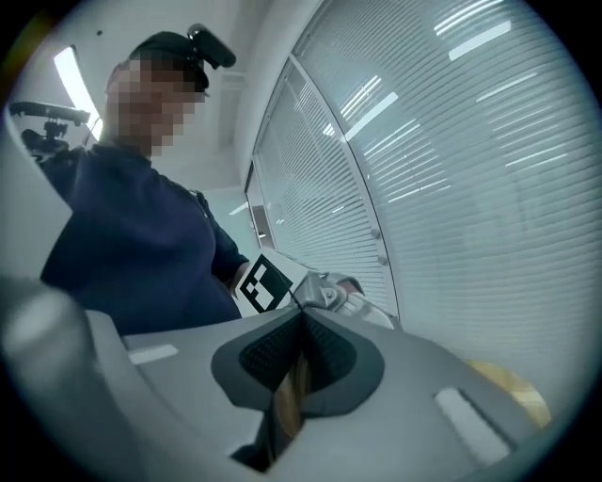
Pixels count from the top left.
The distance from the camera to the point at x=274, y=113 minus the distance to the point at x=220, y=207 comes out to -129.5 centimeters.
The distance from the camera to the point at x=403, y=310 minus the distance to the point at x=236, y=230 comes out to -182.2 centimeters.
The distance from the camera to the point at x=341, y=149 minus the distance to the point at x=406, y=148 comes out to 19.9 centimeters.
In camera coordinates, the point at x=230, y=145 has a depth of 227.4 centimeters.
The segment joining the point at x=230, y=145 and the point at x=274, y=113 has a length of 196.4 centimeters.
